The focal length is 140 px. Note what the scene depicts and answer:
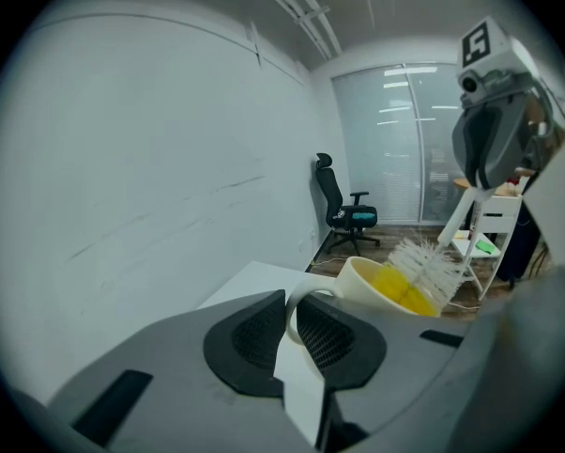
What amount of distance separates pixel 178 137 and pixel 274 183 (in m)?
0.662

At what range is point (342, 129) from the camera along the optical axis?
178.6cm

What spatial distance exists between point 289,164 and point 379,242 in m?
1.451

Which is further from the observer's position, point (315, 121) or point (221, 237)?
point (315, 121)

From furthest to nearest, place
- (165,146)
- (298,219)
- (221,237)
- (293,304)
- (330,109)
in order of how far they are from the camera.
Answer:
(330,109) → (298,219) → (221,237) → (165,146) → (293,304)

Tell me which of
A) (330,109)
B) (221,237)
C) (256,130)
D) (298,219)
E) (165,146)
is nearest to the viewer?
(165,146)

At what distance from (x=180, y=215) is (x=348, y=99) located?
2.487m

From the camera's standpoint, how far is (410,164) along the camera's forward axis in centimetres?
148.6

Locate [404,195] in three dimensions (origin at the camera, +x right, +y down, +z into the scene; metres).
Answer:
(1.829, -0.471, 1.708)

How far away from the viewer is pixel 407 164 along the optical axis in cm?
150.4

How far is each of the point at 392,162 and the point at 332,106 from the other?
120.8cm

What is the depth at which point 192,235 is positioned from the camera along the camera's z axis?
1.838 ft

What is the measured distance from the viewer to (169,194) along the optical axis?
0.472 meters

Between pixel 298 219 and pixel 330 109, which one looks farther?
pixel 330 109

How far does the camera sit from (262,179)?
900 millimetres

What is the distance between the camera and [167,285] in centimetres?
46.3

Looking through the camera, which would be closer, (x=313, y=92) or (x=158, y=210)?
(x=158, y=210)

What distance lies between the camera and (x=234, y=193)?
0.732 m

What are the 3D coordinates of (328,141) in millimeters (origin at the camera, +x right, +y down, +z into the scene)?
(697, -1318, 1935)

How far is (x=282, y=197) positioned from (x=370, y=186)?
5.413 feet

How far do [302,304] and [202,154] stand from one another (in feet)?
2.365

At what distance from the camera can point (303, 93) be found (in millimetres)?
1354

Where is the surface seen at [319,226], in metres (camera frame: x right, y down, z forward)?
(0.470, 0.006, 1.761)
